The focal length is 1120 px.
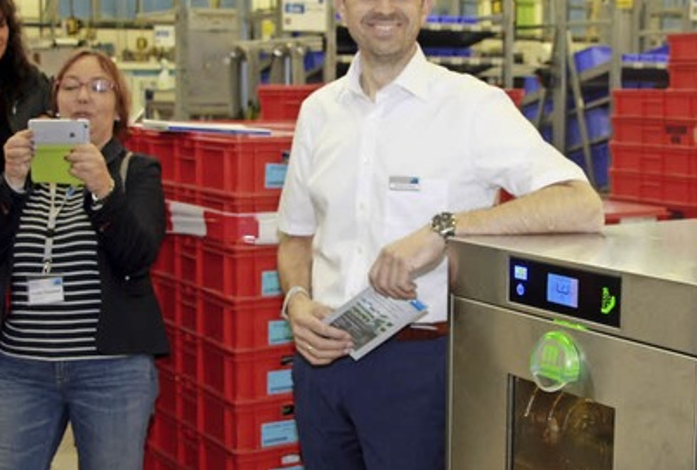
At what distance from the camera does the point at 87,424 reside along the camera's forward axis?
2785 mm

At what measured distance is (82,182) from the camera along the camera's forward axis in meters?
2.60

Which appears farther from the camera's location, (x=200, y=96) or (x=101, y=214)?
(x=200, y=96)

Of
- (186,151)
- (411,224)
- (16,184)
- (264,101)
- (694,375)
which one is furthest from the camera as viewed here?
(264,101)

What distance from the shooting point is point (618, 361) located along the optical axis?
1.48m

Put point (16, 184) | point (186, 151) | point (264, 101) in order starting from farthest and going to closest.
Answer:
point (264, 101)
point (186, 151)
point (16, 184)

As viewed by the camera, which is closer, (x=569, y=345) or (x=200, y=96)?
(x=569, y=345)

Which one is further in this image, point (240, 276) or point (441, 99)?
point (240, 276)

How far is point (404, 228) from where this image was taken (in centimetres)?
225

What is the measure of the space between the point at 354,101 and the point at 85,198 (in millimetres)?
764

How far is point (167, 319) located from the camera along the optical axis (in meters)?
3.59

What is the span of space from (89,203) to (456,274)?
1.25 m

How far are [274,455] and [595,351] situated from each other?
1.91 m

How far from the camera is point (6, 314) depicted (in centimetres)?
277

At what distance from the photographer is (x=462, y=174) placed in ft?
7.33

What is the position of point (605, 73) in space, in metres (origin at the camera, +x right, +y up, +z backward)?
(2.41, 1.51, -10.59)

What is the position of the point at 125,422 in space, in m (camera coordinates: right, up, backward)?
(-0.56, -0.47, -2.78)

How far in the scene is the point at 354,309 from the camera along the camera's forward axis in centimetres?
212

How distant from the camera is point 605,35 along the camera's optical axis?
1194cm

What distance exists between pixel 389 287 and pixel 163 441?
1.91 metres

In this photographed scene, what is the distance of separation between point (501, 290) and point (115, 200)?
1251 millimetres

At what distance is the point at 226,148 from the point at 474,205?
110cm

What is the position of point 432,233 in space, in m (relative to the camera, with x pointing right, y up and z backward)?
(0.15, 0.00, -1.98)
